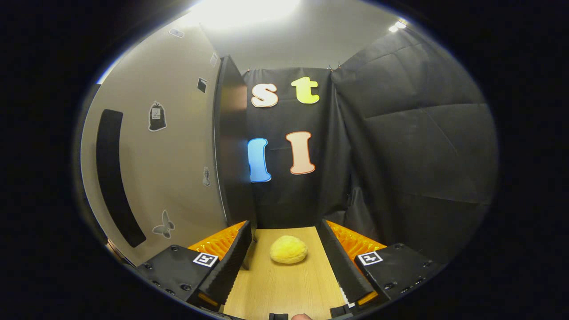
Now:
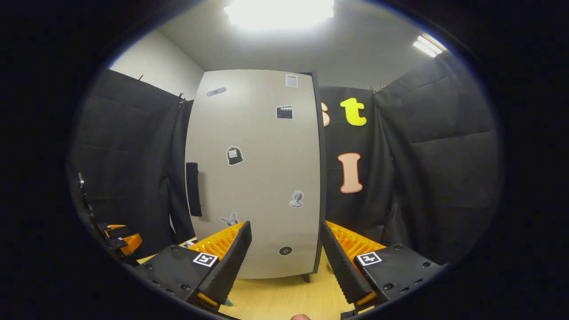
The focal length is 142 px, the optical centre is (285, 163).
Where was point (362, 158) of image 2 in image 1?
[314, 136]
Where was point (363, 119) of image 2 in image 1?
[316, 97]
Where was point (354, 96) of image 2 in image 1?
[308, 75]
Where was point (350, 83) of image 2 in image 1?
[308, 64]
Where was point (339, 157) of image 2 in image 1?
[288, 136]
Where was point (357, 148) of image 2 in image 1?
[307, 127]
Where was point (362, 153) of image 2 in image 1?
[313, 132]
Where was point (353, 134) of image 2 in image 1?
[303, 112]
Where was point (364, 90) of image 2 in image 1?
[321, 69]
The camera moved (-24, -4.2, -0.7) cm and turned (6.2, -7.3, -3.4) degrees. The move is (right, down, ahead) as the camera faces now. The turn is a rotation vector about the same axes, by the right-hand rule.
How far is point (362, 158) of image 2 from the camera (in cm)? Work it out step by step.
Same point in image 1: (314, 136)
Lens distortion: too large to triangulate
Depth ≈ 92.4 cm
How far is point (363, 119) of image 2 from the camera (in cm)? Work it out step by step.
Same point in image 1: (316, 97)
Lens distortion: too large to triangulate
Depth ≈ 96.2 cm
